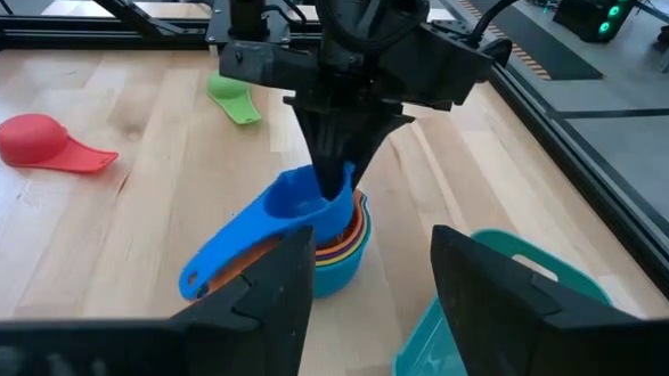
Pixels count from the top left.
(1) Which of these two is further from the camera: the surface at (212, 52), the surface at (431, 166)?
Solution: the surface at (212, 52)
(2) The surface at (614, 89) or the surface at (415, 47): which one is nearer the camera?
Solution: the surface at (415, 47)
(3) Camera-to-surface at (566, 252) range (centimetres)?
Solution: about 34.4 cm
